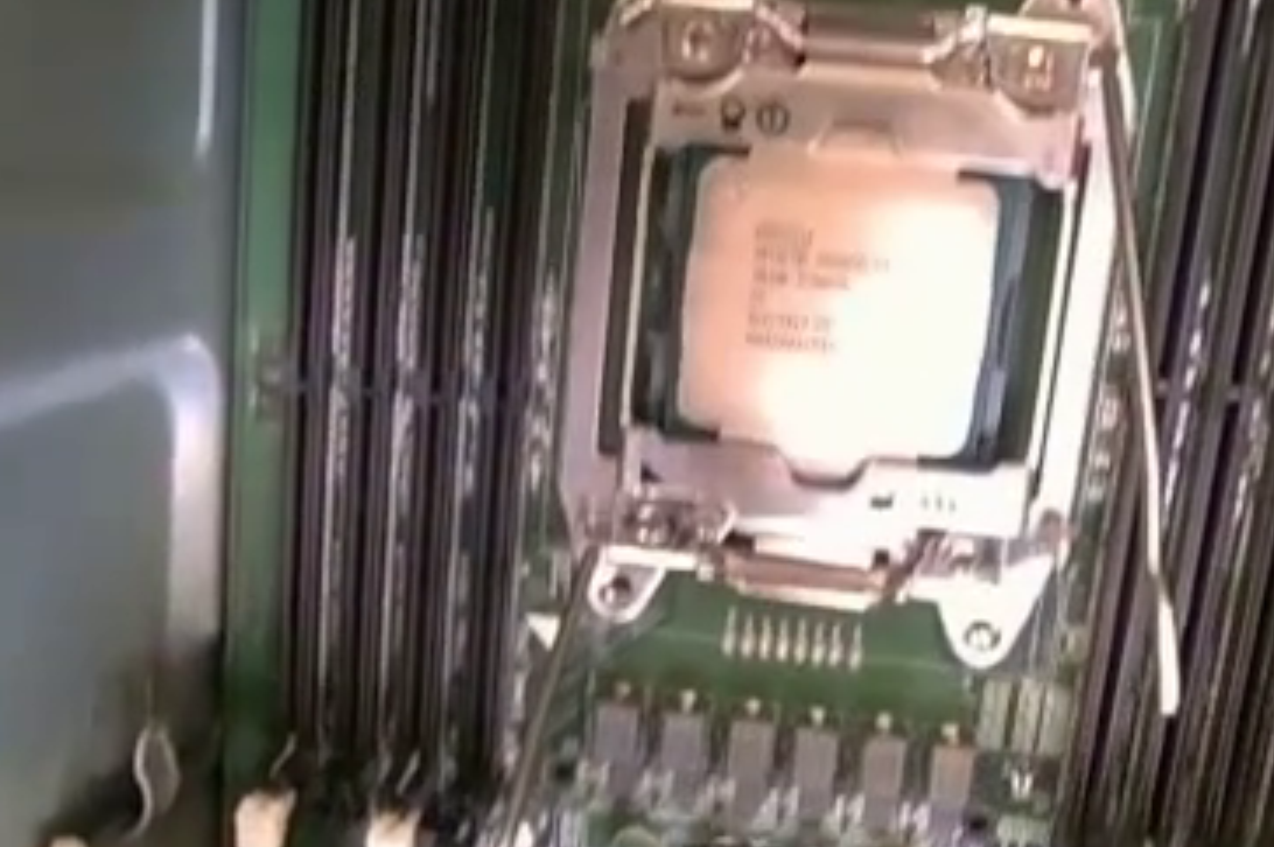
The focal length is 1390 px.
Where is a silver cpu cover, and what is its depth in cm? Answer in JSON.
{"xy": [855, 152], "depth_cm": 18.9}
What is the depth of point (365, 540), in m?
0.21
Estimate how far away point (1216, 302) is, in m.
0.19
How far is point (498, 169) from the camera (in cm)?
20.0
